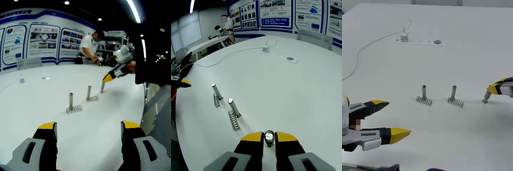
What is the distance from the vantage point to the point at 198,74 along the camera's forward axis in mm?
440

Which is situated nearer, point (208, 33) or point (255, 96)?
point (255, 96)

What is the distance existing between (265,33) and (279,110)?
2.951m

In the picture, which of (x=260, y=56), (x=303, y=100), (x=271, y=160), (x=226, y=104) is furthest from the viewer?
(x=260, y=56)

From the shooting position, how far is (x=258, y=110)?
21.6cm

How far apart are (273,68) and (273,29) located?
251.0cm

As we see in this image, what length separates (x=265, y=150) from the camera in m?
0.138

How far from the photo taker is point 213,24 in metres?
3.324

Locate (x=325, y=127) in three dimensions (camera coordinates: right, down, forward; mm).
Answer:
(158, 100, 142)

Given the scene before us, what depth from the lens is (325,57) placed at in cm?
45.3

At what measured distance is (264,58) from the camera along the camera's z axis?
1.495ft

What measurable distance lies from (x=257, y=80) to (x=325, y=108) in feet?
0.783

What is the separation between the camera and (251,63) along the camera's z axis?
42.7 centimetres

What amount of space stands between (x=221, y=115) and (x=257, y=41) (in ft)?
2.685

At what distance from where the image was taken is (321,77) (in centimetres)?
28.4

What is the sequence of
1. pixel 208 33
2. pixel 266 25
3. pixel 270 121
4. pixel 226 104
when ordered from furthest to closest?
pixel 208 33, pixel 266 25, pixel 226 104, pixel 270 121

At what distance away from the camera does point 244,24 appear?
2975mm

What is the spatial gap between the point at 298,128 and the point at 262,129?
8.0cm

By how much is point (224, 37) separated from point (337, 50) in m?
2.660

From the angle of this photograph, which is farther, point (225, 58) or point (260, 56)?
point (225, 58)

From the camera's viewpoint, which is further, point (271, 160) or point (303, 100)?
point (303, 100)

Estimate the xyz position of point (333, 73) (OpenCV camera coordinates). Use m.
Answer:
(0.364, -0.066, 0.301)

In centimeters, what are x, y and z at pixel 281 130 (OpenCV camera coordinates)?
(5.2, 9.6, 16.7)
